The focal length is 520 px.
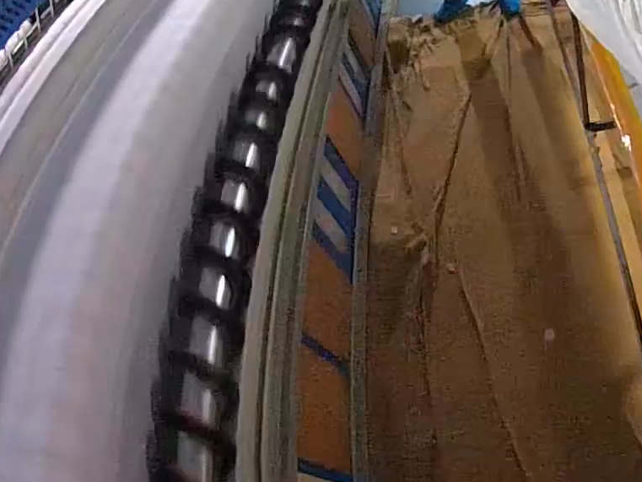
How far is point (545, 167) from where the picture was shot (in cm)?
193.6

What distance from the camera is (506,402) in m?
1.467

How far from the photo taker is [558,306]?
60.88 inches

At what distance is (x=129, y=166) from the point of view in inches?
32.79

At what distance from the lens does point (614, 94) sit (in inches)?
33.57

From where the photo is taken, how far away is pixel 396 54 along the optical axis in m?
2.907

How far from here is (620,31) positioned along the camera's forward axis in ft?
2.951

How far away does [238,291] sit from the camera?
0.946 meters

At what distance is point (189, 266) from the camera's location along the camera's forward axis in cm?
94.0
